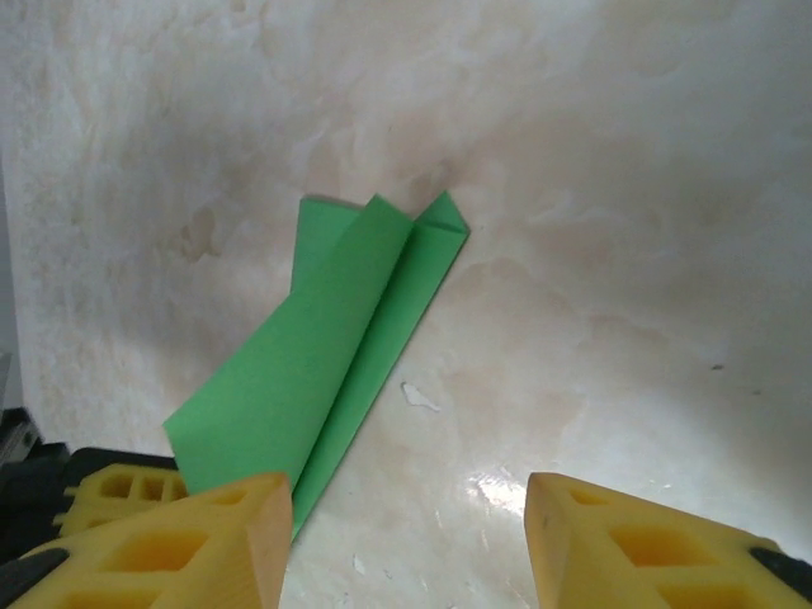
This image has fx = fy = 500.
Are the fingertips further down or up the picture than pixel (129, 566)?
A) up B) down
A)
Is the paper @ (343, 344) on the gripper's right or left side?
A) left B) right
A)
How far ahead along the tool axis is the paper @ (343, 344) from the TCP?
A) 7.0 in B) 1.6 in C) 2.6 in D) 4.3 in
C)
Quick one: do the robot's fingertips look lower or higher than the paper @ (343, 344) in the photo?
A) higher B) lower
B)
